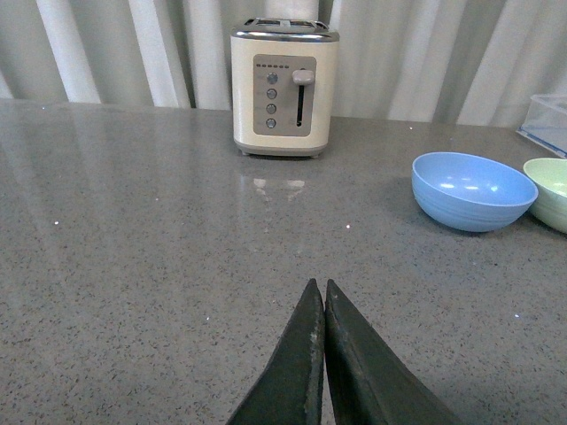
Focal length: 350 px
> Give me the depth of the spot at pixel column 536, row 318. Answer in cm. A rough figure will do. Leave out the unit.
30
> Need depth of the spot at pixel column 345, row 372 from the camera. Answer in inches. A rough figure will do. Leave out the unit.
3
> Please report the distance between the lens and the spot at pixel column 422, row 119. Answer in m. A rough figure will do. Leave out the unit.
0.77
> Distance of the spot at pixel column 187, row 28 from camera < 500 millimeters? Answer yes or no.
no
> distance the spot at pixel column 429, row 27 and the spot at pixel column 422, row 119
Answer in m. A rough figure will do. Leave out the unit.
0.18
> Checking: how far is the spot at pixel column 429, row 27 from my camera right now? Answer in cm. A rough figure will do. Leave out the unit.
65
